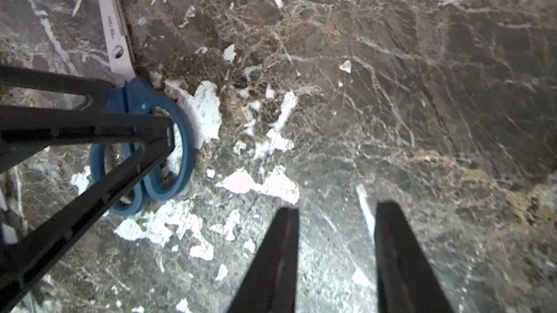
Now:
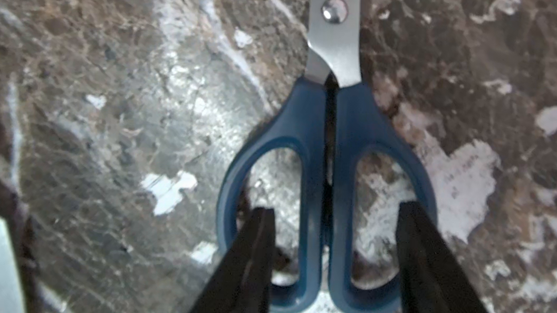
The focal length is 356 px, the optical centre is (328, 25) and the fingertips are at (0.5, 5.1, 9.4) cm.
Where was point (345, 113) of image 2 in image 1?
[131, 99]
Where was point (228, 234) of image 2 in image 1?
[99, 173]
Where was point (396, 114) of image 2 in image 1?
[164, 87]
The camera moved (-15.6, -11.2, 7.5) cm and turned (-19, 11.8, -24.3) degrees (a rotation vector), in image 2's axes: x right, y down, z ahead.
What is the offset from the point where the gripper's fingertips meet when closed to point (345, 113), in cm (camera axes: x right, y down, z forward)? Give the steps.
Same point in image 1: (131, 99)
Lens distortion: small
Without the rotation = (131, 99) rotated by (19, -11.8, 24.3) degrees = (26, -137)
Disparity in x = 26 − 345 = -319 px
Pixels from centre = 26 − 328 = -302 px
Depth = (focal length × move right − pixels from centre × move ahead) ÷ disparity = (356 × (-15.6) − (-302) × 7.5) ÷ (-319) = (-5553.6 − (-2265)) ÷ (-319) = -3288.6 ÷ (-319) = 10.3 cm
Right of the camera = (x − centre x) × depth ÷ focal length = (345 − 328) × 10.3 ÷ 356 = 0.5 cm
Down from the camera = (y − centre y) × depth ÷ focal length = (113 − 25) × 10.3 ÷ 356 = 2.5 cm
From the fingertips = (right, down, depth) − fingertips = (0.5, 2.5, 10.3) − (0.5, 5.1, 9.4) = (0.0, -2.6, 0.9) cm
Between the fingers? no
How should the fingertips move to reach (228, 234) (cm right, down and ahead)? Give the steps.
Same point in image 1: (99, 173)
Lens distortion: small
Without the rotation = (99, 173) rotated by (19, -11.8, 24.3) degrees = (-33, -71)
Disparity in y = -71 − 234 = -305 px
Pixels from centre = -71 − 25 = -96 px
Depth = (focal length × move down − pixels from centre × move ahead) ÷ disparity = (356 × (-11.2) − (-96) × 7.5) ÷ (-305) = (-3987.2 − (-720)) ÷ (-305) = -3267.2 ÷ (-305) = 10.7 cm
Right of the camera ≈ -3.0 cm
Down from the camera ≈ 5.9 cm
From the fingertips = (right, down, depth) − fingertips = (-3.0, 5.9, 10.7) − (0.5, 5.1, 9.4) = (-3.5, 0.8, 1.3) cm
Between the fingers? maybe
